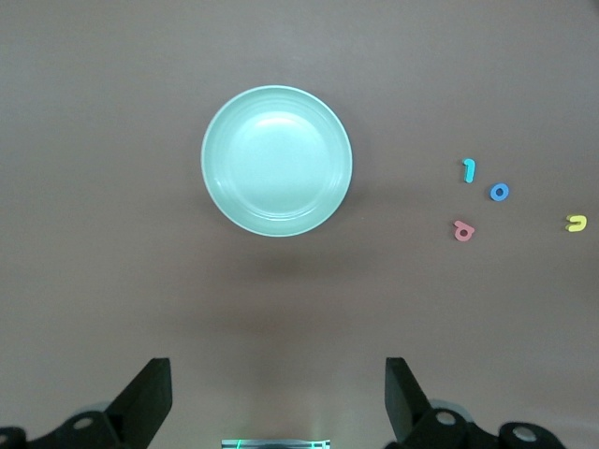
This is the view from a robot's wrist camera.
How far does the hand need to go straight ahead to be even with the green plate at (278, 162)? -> 0.343 m
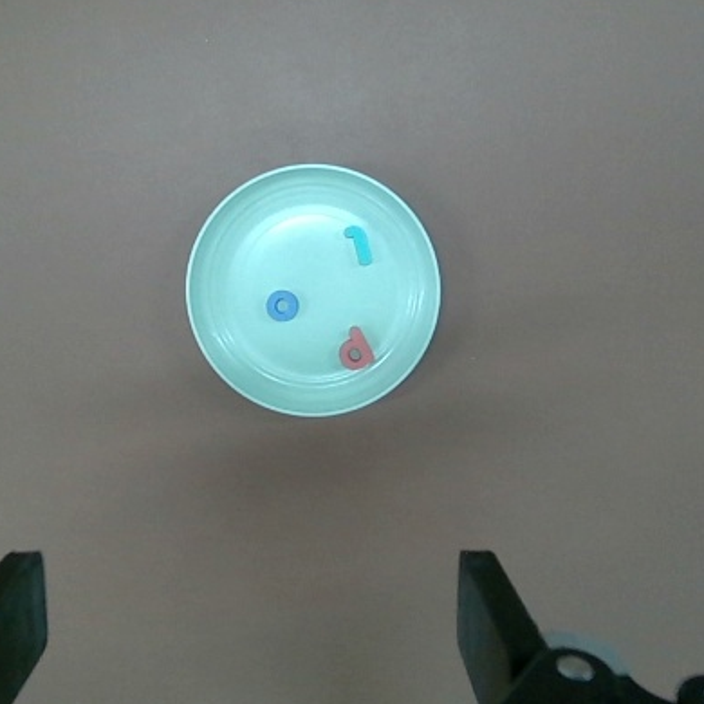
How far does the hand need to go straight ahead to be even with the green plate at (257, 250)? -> 0.405 m
